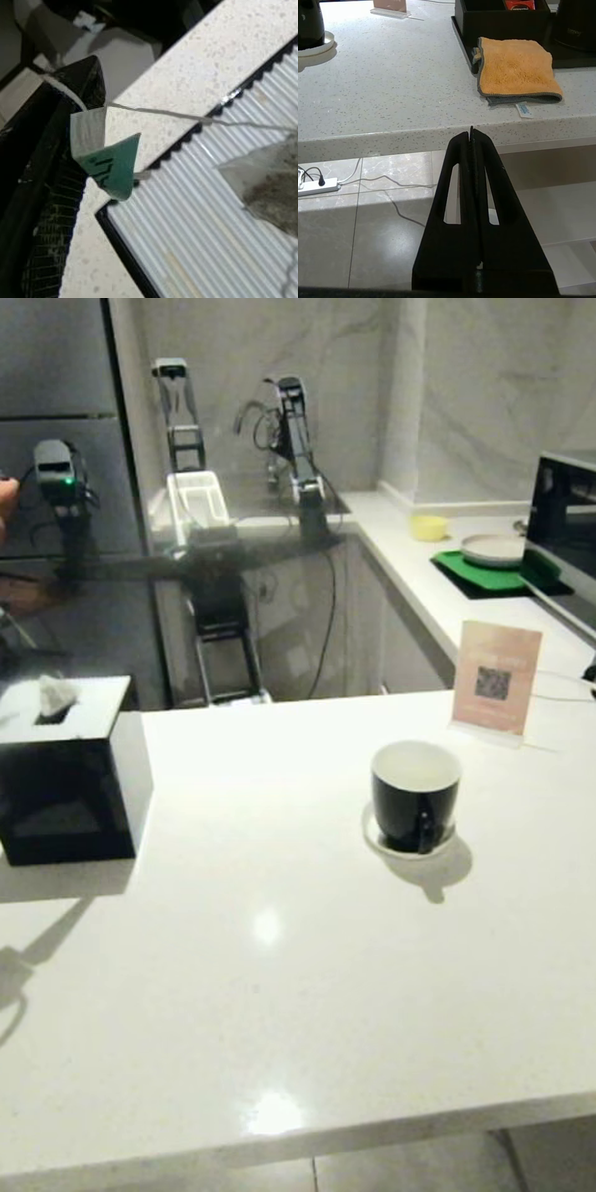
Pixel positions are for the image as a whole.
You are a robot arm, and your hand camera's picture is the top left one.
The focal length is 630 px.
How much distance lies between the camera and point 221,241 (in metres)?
0.21

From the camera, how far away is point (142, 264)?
21.8 cm

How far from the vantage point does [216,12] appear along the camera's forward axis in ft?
1.50

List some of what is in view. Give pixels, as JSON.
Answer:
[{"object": "small green-and-white paper tag", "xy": [103, 151]}]

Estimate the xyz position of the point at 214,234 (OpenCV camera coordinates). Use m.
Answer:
(0.022, 0.028, 0.210)

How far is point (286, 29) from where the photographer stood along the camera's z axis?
0.42 meters

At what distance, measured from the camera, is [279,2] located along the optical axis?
433mm

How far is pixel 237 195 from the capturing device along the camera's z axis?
0.681 feet

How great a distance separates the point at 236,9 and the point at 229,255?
282mm

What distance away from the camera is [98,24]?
140.6 centimetres

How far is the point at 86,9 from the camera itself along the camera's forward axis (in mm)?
1433

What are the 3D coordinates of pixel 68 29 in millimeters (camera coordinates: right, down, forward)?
(-172, -267, 1444)

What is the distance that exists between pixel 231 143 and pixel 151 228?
0.133ft
